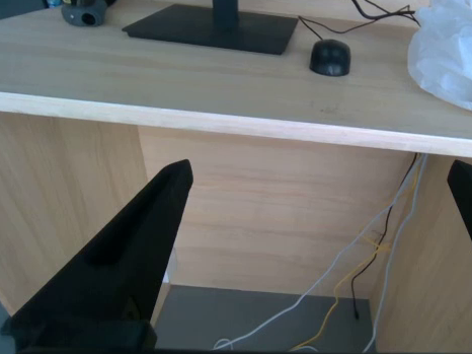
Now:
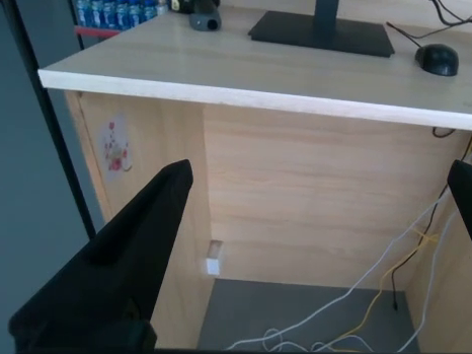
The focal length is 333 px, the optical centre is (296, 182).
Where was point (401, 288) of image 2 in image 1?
[364, 296]
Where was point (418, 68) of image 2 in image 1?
[306, 68]
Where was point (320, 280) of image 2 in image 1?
[278, 287]
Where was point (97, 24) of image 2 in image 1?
hidden
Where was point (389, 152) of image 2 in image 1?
[335, 156]
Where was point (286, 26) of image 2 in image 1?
[180, 22]
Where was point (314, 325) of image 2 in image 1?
[268, 334]
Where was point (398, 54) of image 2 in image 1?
[295, 51]
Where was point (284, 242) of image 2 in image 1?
[236, 248]
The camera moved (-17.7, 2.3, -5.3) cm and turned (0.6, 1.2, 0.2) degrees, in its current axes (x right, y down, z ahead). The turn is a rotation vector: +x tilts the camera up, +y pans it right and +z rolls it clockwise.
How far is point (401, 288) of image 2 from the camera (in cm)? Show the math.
Match in image 1: (364, 296)
Lens distortion: small
Without the rotation = (364, 296) rotated by (-0.6, -1.2, -0.2) degrees = (357, 299)
Parallax in x = 357 - 401 = -44 px
Pixels from centre = 357 - 296 = 61 px
Depth = (focal length * move right - pixels from centre * move ahead) / parallax = (333 * (-17.7) - 61 * (-5.3)) / (-44) = (-5894.1 - (-323.3)) / (-44) = -5570.8 / (-44) = 126.6 cm
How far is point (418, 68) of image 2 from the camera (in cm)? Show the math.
Match in image 1: (306, 68)
Lens distortion: small
Without the rotation = (306, 68) rotated by (-0.6, -1.2, -0.2) degrees = (299, 72)
Parallax in x = 299 - 418 = -119 px
Pixels from centre = 299 - 296 = 3 px
Depth = (focal length * move right - pixels from centre * move ahead) / parallax = (333 * (-17.7) - 3 * (-5.3)) / (-119) = (-5894.1 - (-15.9)) / (-119) = -5878.2 / (-119) = 49.4 cm
